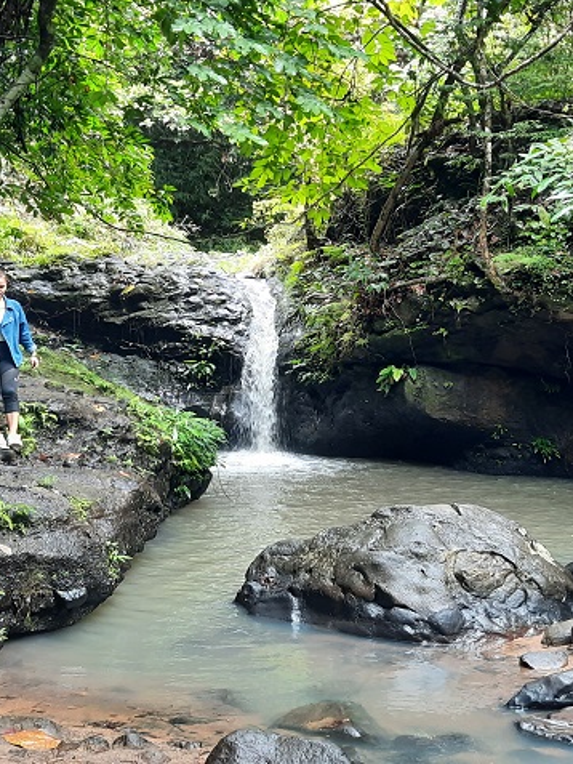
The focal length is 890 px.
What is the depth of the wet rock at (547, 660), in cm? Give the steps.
Opposite edges: (518, 661), (568, 660)
Actual size ≈ 29.7 cm
Apparent size = √((568 - 518)² + (661 - 660)²) = 50 px
Depth = focal length × actual size / apparent size = 890 × 29.7 / 50 = 528.7 cm
